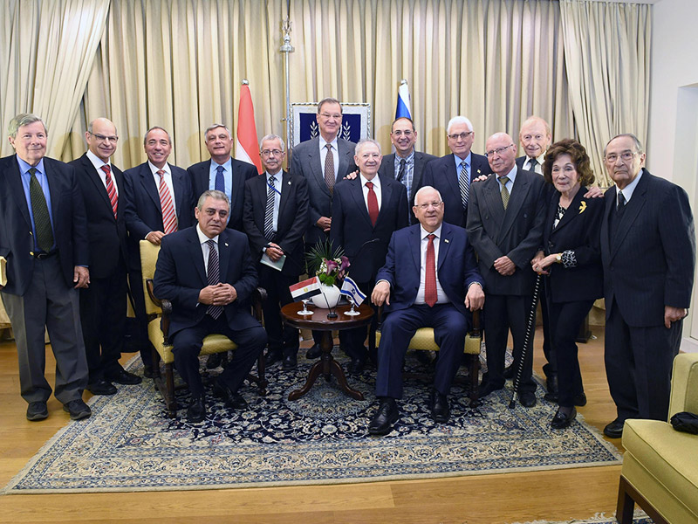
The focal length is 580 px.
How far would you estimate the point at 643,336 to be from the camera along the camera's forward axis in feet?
10.3

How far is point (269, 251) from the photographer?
4.34 metres

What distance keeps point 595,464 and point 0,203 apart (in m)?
3.73

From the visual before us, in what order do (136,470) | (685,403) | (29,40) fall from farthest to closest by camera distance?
(29,40) → (136,470) → (685,403)

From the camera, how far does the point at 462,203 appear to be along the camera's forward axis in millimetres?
4355

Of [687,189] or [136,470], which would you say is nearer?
[136,470]

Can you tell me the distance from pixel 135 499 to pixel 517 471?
1937mm

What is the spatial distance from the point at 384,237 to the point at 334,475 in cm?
188

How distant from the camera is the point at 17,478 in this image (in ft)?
9.78

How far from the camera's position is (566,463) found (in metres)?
3.11

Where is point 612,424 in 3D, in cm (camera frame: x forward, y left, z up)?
(343, -157, -96)

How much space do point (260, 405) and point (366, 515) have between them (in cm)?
142

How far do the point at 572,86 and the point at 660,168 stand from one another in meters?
1.18

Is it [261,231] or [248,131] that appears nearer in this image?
[261,231]

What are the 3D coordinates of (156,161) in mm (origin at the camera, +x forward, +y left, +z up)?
(4352, 1449, 759)

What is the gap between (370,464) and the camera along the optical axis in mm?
3113

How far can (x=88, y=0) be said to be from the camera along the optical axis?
5328mm

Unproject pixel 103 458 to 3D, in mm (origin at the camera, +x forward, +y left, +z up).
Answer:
(3199, 1360, -1085)

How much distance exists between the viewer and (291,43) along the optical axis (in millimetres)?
5641

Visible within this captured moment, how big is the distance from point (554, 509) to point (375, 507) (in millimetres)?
835

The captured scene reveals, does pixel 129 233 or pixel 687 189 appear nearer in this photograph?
pixel 129 233

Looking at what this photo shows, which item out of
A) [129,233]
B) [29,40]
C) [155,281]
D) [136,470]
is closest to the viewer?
[136,470]

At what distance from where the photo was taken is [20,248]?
350cm
